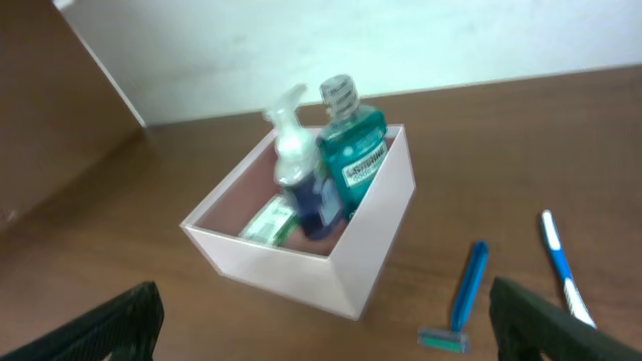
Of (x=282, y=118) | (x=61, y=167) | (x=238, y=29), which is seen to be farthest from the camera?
(x=61, y=167)

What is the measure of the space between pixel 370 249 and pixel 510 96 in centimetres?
37.4

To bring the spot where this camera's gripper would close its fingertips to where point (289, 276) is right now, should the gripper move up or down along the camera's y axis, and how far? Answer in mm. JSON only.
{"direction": "down", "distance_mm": 57}

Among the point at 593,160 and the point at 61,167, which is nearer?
the point at 593,160

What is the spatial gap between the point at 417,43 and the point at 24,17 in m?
0.973

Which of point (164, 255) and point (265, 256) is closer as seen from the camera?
point (265, 256)

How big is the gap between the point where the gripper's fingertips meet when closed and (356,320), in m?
0.233

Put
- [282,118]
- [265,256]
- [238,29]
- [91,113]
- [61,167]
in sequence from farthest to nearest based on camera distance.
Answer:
1. [91,113]
2. [61,167]
3. [238,29]
4. [282,118]
5. [265,256]

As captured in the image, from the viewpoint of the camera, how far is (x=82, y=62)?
3.053 feet

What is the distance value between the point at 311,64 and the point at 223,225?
424 mm

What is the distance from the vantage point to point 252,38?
27.66 inches

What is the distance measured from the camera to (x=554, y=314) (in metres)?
0.071

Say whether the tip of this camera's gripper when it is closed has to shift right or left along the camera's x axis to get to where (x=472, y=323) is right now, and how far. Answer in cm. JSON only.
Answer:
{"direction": "right", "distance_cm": 12.9}

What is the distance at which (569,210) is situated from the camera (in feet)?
1.055

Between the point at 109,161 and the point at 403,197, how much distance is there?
0.837 metres

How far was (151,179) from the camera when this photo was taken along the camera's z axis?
2.295 feet

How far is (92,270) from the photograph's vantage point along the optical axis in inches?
19.85

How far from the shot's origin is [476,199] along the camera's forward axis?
37.0 cm

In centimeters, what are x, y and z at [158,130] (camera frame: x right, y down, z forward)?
(-46.9, -14.3, 95.5)

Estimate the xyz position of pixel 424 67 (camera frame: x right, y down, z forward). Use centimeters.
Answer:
(19.7, -20.6, 59.8)

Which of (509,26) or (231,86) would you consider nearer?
(509,26)

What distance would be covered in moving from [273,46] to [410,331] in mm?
613

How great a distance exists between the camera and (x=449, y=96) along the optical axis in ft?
1.868

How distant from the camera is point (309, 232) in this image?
393 millimetres

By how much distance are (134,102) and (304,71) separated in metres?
0.636

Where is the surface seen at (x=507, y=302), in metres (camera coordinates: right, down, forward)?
(0.050, 0.033, 0.085)

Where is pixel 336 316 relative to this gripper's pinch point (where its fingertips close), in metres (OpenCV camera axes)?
(0.018, 0.098, 0.219)
